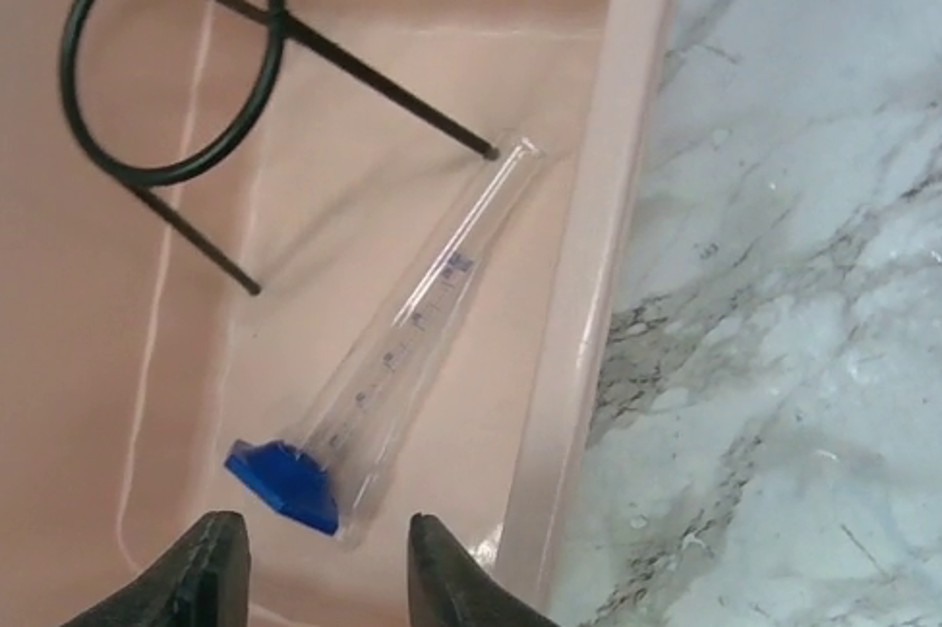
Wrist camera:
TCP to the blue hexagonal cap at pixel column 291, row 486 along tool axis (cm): 10.8
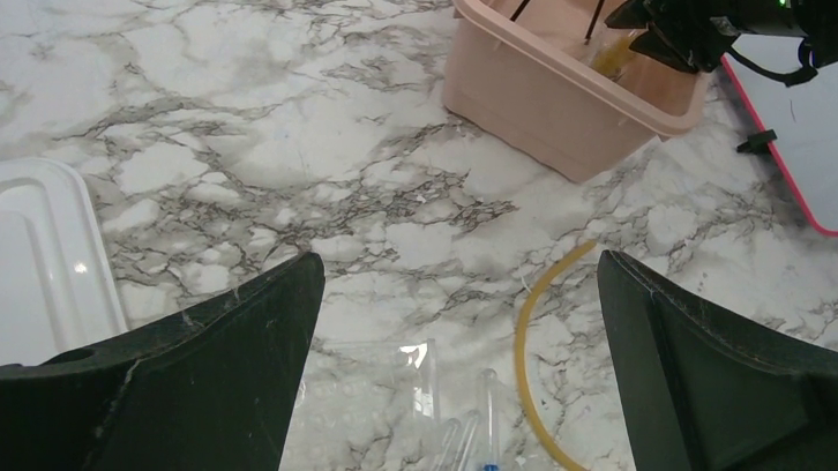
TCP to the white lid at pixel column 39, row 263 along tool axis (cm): 9.2
